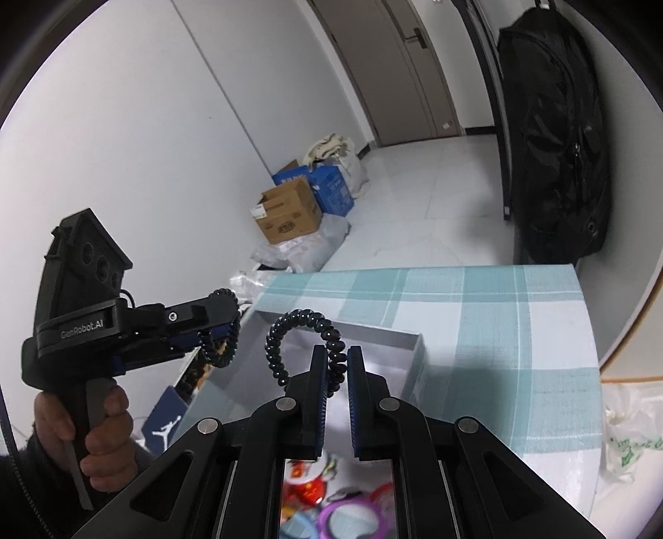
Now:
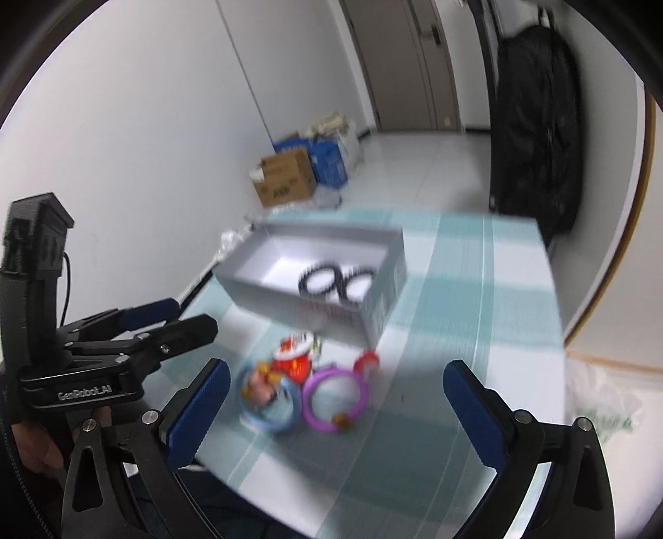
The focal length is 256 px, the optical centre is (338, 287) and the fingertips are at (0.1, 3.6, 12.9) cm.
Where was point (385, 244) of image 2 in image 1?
[407, 349]
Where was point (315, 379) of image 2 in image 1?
[330, 507]
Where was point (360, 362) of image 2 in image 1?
[377, 493]
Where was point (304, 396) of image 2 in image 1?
[320, 523]
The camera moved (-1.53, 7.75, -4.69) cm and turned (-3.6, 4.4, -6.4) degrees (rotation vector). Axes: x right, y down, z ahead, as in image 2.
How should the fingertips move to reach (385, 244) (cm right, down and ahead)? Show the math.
Match in image 1: (407, 349)
Lens distortion: small
Corrected for the turn = (407, 349) rotated by (3.6, -4.4, 6.4) degrees = (379, 337)
Disparity in y = 337 - 244 = 93 px
Pixels from centre = 337 - 287 = 50 px
Depth = (focal length · move down - pixels from centre · move ahead) / disparity = (256 · 7.75 - 50 · (-4.69)) / 93 = (1984 - (-234.5)) / 93 = 2218.5 / 93 = 23.9 cm
Right of the camera = (x - centre x) · depth / focal length = (385 - 338) · 23.9 / 256 = 4.4 cm
Down from the camera = (y - centre y) · depth / focal length = (244 - 287) · 23.9 / 256 = -4.0 cm
From the fingertips = (right, down, depth) - fingertips = (4.4, -4.0, 23.9) - (0.1, 3.6, 12.9) = (4.3, -7.6, 11.0) cm
If I closed now, would that point be between the fingertips? no
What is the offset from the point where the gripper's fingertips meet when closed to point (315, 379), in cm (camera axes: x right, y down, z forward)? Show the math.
Match in image 1: (330, 507)
Lens distortion: too large to triangulate
Estimated depth ≈ 19.0 cm
Right of the camera ≈ -1.8 cm
Down from the camera ≈ 7.2 cm
From the fingertips = (right, down, depth) - fingertips = (-1.8, 7.2, 19.0) - (0.1, 3.6, 12.9) = (-1.9, 3.6, 6.1) cm
If I closed now, would that point be between the fingertips? no
